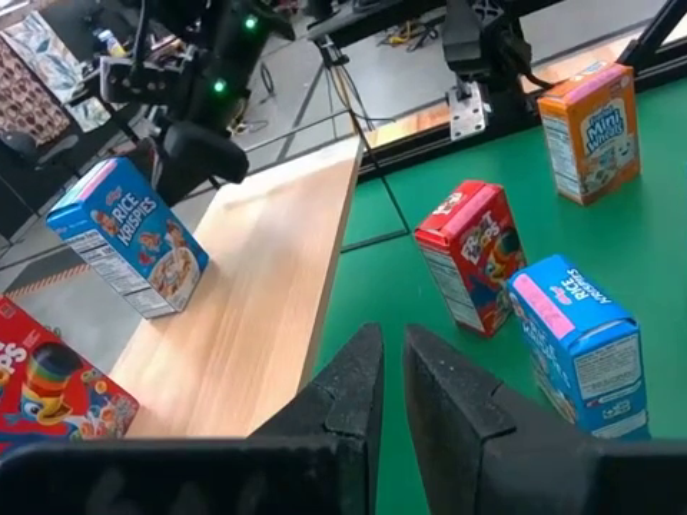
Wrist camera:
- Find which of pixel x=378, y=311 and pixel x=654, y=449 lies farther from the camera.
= pixel x=378, y=311
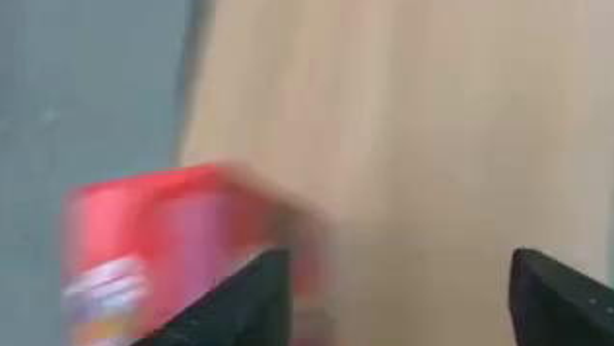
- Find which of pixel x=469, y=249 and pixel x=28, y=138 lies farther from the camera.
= pixel x=28, y=138
